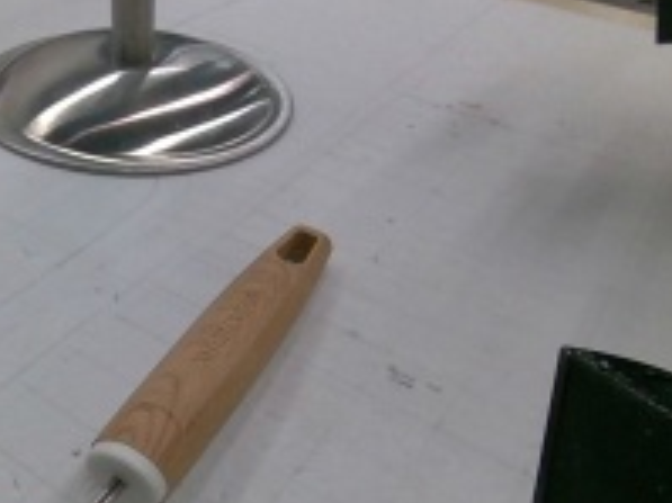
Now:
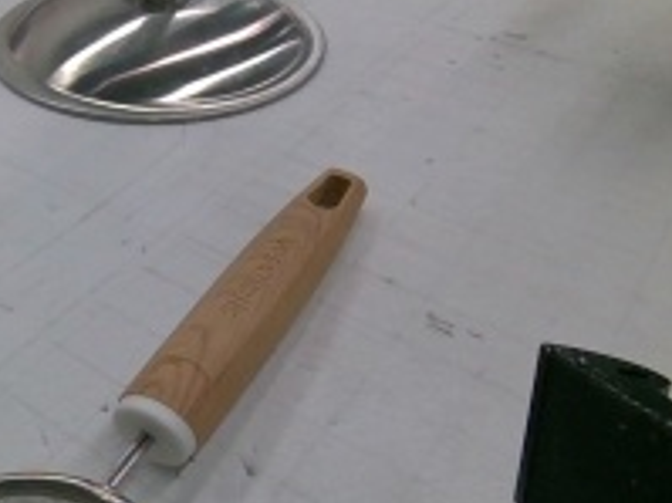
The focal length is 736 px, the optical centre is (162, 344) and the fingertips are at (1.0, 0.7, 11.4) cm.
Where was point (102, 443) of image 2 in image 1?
[74, 488]
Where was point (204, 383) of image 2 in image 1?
[175, 430]
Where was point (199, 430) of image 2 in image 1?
[170, 476]
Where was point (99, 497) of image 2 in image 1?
out of view
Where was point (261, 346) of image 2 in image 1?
[231, 394]
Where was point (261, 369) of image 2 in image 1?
[230, 417]
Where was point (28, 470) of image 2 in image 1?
out of view
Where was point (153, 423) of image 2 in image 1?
[125, 468]
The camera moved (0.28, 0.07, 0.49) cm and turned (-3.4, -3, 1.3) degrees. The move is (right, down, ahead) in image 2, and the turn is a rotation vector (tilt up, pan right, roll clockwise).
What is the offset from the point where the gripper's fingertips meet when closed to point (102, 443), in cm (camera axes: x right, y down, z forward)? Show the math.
Same point in image 1: (74, 488)
Lens distortion: small, but the parallax is too slight for a reliable depth
Depth by eye: about 17.8 cm
Right of the camera = (x - centre x) * depth / focal length = (102 - 162) * 17.8 / 736 = -1.5 cm
Down from the camera = (y - centre y) * depth / focal length = (443 - 344) * 17.8 / 736 = 2.4 cm
Offset = (right, down, depth) - fingertips = (-1.5, 2.4, 17.8) - (1.0, 0.7, 11.4) = (-2.5, 1.7, 6.4) cm
Between the fingers? no
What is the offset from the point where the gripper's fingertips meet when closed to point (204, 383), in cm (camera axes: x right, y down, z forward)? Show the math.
Same point in image 1: (175, 430)
Lens distortion: small
Corrected for the turn = (175, 430) rotated by (3.4, 3, -1.3) degrees = (215, 385)
Shift in x = 215 - 204 = 11 px
Pixels from centre = 215 - 162 = 53 px
Depth = (focal length * move right - pixels from centre * move ahead) / shift = (736 * 0.28 - 53 * 0.49) / 11 = (206.08 - 25.97) / 11 = 180.11 / 11 = 16.4 cm
Right of the camera = (x - centre x) * depth / focal length = (204 - 162) * 16.4 / 736 = 0.9 cm
Down from the camera = (y - centre y) * depth / focal length = (383 - 344) * 16.4 / 736 = 0.9 cm
Offset = (right, down, depth) - fingertips = (0.9, 0.9, 16.4) - (1.0, 0.7, 11.4) = (-0.1, 0.2, 5.0) cm
Between the fingers? no
